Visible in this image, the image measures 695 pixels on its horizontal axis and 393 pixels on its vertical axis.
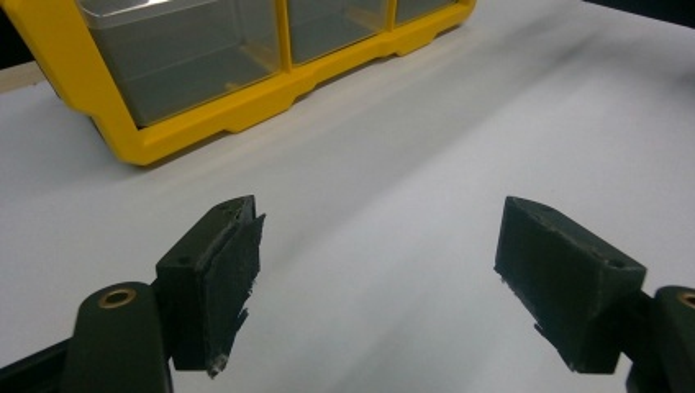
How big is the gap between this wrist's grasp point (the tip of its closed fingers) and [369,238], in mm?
100

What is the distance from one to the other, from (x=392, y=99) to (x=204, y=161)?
0.164 meters

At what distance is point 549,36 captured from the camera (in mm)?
404

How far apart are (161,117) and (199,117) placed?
0.023 metres

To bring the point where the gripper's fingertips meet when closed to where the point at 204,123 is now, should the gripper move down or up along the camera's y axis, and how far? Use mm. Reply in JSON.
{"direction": "up", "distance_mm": 58}

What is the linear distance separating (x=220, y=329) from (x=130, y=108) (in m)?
0.194

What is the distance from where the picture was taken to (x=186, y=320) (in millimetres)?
70

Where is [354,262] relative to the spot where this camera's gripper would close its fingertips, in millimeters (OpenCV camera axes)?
(-6, 30, 87)

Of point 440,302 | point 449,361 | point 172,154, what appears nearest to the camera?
point 449,361

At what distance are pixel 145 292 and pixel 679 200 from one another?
317 mm

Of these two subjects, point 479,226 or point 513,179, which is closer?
point 479,226

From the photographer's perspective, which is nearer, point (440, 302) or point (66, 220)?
point (440, 302)

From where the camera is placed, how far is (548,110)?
307mm

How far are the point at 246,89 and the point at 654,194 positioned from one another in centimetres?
30.0

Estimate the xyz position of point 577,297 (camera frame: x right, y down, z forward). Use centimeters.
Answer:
(4.7, 2.0, 7.2)

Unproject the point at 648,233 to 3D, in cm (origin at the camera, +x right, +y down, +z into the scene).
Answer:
(18.8, 2.3, 22.1)

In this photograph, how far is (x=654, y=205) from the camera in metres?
0.237

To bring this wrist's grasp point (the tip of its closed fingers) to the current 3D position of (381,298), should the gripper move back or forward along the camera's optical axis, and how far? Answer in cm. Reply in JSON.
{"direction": "forward", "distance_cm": 7.3}

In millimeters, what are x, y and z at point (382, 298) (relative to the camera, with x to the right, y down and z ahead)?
(18, 54, 187)

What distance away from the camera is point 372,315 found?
0.592 feet

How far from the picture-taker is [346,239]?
0.692 feet

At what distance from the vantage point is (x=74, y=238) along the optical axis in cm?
20.5

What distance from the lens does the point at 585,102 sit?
318 millimetres

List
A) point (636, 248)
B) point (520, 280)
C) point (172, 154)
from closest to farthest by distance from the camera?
point (520, 280) < point (636, 248) < point (172, 154)

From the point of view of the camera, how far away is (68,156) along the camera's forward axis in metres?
0.249

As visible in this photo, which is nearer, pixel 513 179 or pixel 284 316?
pixel 284 316

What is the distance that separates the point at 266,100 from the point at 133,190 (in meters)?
0.112
